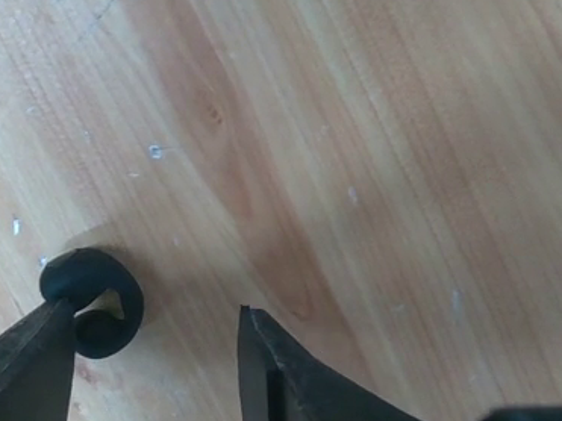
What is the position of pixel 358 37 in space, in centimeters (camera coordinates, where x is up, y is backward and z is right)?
(3.5, -13.9, 1.5)

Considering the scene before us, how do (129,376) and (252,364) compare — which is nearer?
(252,364)

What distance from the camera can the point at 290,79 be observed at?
141mm

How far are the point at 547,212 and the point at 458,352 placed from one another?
0.119 ft

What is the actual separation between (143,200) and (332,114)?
4.7 centimetres

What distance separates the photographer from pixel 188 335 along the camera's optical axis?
0.513 feet

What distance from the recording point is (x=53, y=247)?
0.153 metres

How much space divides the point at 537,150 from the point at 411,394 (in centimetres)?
6.1

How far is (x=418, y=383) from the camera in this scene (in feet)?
0.513

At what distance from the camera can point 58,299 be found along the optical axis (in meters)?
0.145

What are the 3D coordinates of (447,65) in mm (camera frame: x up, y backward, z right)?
(29, -140, 33)

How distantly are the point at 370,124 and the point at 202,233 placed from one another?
4.4 centimetres

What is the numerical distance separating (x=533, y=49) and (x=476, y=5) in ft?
0.047

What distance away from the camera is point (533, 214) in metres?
0.146

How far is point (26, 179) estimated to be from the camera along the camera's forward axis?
5.86 inches

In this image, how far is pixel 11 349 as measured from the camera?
4.20 inches

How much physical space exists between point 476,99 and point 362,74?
0.023 m

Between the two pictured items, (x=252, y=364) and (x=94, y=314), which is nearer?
(x=252, y=364)

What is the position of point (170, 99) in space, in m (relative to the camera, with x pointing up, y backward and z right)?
(0.025, -0.143, -0.025)

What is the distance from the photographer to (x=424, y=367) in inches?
6.11
